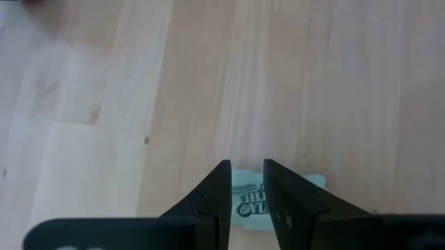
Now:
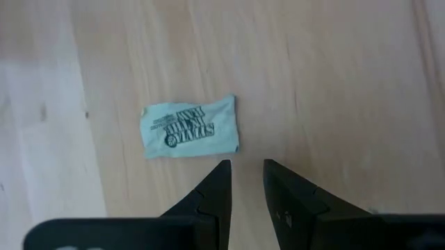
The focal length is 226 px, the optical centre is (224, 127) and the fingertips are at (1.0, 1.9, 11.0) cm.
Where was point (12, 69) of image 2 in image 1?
[74, 58]
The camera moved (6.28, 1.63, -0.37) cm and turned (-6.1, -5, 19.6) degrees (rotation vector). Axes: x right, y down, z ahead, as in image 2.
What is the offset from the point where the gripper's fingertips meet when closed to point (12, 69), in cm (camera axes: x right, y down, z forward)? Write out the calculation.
In image 1: (74, 58)
Lens distortion: small
Without the rotation = (74, 58) rotated by (6.1, 5, -19.6) degrees = (80, 86)
Disparity in x = 80 - 12 = 68 px
Pixels from centre = 80 - 224 = -144 px
Depth = (focal length * move right - pixels from centre * move ahead) / disparity = (226 * 6.28 - (-144) * (-0.37)) / 68 = (1419.28 - 53.28) / 68 = 1366 / 68 = 20.1 cm
Right of the camera ~ -19.1 cm
Down from the camera ~ -5.2 cm
From the fingertips = (right, down, depth) - fingertips = (-19.1, -5.2, 20.1) - (1.0, 1.9, 11.0) = (-20.1, -7.1, 9.1) cm
Between the fingers? no
